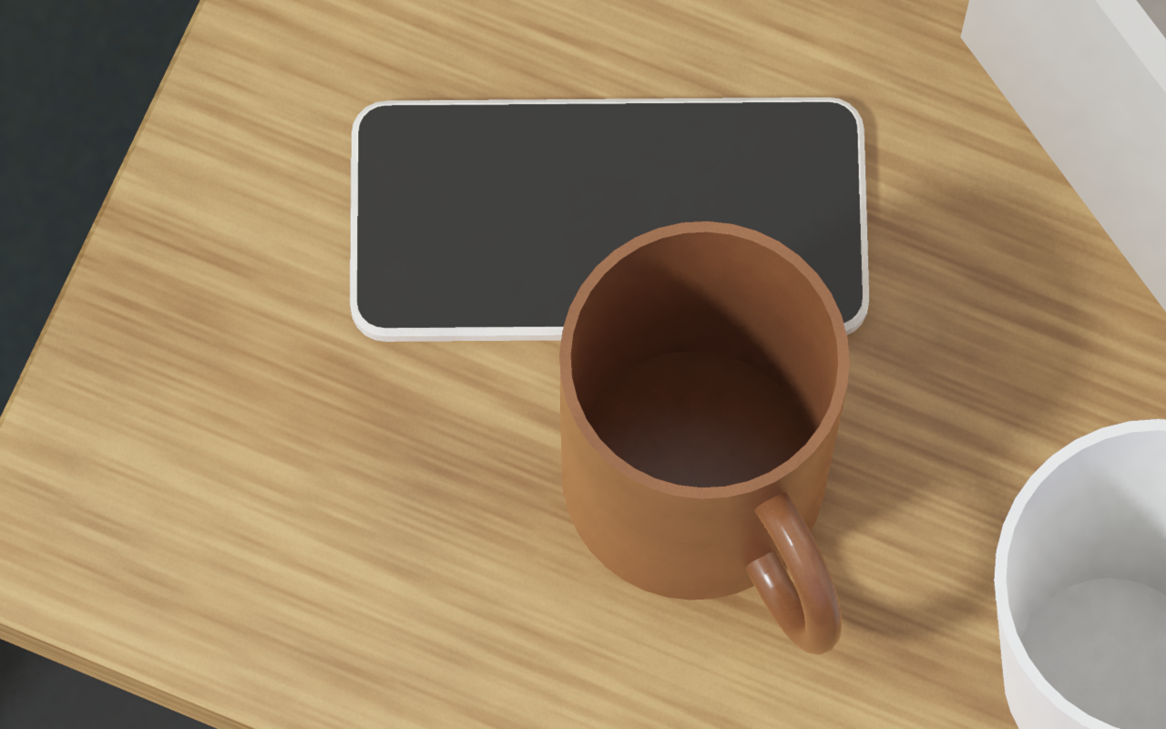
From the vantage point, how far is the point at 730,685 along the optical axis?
1.169 meters

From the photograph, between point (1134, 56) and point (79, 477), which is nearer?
point (1134, 56)

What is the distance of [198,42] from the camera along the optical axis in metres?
1.227

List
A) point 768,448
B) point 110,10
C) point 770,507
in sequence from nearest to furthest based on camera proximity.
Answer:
1. point 770,507
2. point 768,448
3. point 110,10

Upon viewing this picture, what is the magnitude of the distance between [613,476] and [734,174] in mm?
156

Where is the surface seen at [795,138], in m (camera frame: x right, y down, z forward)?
(0.063, -0.067, 1.209)

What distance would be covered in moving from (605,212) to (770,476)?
156mm

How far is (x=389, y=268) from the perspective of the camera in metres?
1.197

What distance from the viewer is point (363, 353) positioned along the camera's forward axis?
3.931ft

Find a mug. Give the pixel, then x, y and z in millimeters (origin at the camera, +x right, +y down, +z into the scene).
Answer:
(706, 406), at (36, 12, 1189)

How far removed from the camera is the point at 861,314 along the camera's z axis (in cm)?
119.4

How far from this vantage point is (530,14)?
1230 millimetres

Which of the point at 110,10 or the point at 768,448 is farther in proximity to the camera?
the point at 110,10

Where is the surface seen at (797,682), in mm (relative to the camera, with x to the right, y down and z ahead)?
(62, 91, 1169)

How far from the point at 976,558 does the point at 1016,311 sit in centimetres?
7.6

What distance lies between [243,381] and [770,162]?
16.8 cm

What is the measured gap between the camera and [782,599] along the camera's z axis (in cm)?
114.4

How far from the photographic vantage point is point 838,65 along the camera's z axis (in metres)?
1.225
